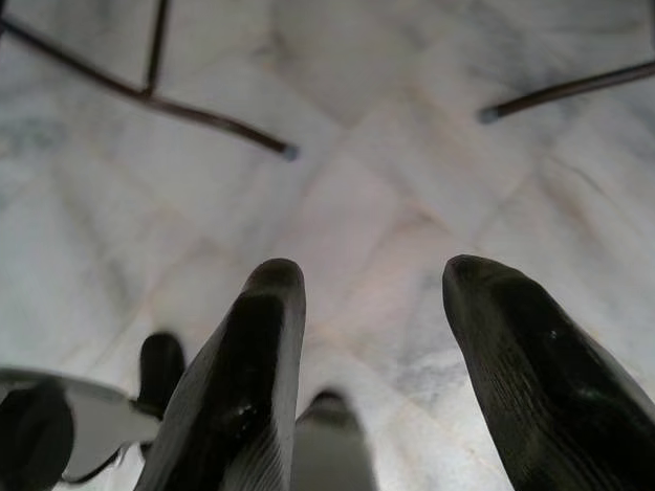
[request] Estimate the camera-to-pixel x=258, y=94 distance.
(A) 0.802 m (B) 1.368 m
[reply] A
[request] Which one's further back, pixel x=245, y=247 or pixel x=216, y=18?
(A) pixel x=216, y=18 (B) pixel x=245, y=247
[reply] A
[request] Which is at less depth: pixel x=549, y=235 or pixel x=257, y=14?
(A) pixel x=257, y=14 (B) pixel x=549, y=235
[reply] B
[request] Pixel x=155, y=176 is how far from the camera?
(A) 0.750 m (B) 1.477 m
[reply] A
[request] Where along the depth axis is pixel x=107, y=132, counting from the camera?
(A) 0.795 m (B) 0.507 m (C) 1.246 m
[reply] A
